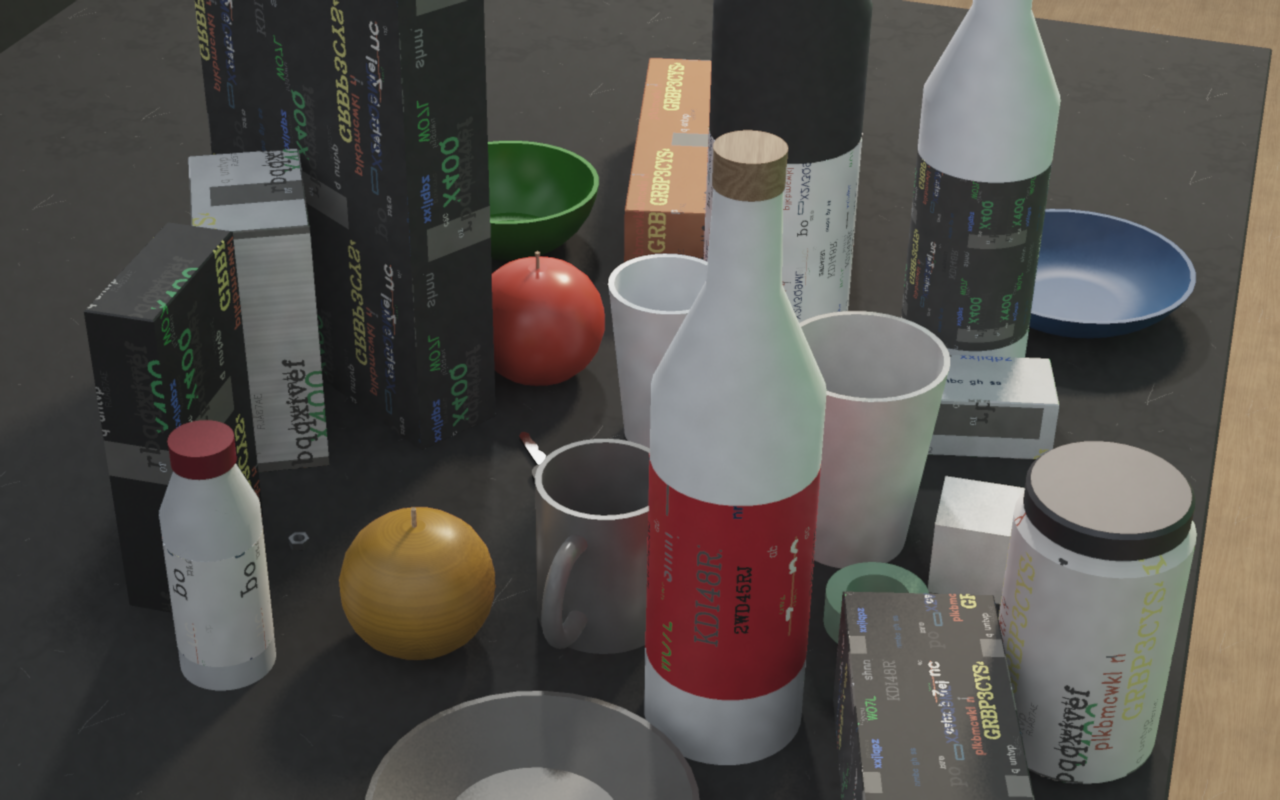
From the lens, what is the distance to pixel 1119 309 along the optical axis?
1303mm

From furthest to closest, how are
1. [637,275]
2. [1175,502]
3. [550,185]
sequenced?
[550,185] > [637,275] > [1175,502]

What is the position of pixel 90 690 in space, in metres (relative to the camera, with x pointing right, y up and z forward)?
(-0.267, -0.141, 0.991)

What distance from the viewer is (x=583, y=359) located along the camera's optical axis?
1.20 m

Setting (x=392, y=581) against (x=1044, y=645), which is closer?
(x=1044, y=645)

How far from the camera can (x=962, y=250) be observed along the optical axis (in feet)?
3.79

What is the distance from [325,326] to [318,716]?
0.30m

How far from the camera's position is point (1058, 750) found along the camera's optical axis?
93.1 cm

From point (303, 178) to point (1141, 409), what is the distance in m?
0.51

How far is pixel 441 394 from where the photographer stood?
1157 mm

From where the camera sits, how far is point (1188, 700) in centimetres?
216.5

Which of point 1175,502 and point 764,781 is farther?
point 764,781

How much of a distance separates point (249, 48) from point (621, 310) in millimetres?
258

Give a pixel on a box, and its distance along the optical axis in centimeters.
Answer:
[167,381], 96.6 centimeters

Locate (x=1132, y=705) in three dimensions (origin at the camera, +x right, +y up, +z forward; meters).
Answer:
(0.221, -0.137, 0.917)

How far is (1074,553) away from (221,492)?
15.19 inches

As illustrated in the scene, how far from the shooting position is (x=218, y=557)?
0.95 m

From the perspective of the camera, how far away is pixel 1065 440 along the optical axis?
3.887 feet
